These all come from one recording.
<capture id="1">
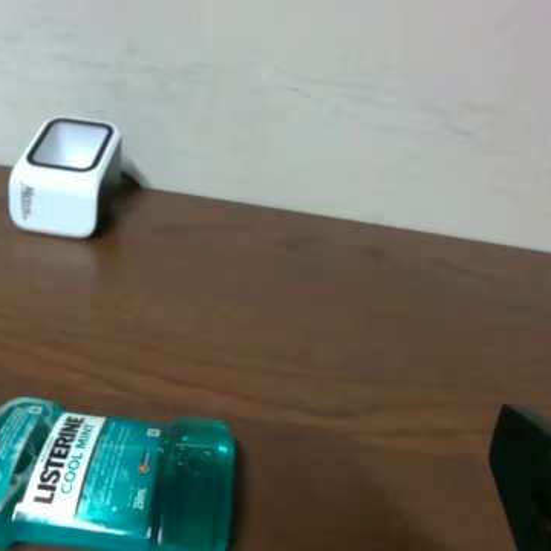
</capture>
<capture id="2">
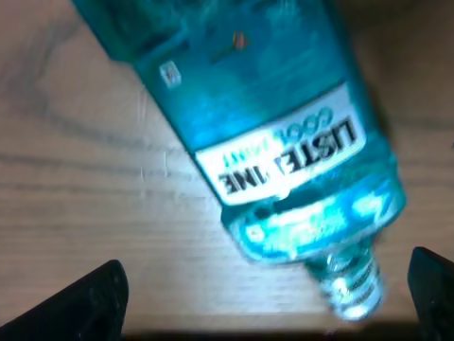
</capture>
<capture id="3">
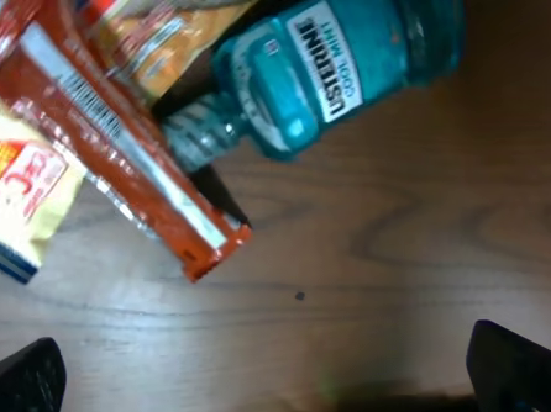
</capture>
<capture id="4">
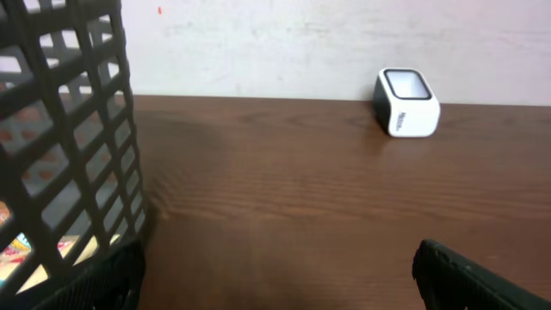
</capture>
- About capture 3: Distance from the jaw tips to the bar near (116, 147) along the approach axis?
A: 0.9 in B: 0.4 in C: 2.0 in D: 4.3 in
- D
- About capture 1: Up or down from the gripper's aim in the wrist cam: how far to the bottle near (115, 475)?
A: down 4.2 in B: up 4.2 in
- A
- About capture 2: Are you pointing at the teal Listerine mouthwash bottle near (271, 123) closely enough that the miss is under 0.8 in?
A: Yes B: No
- B
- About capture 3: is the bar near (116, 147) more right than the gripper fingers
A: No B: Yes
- A
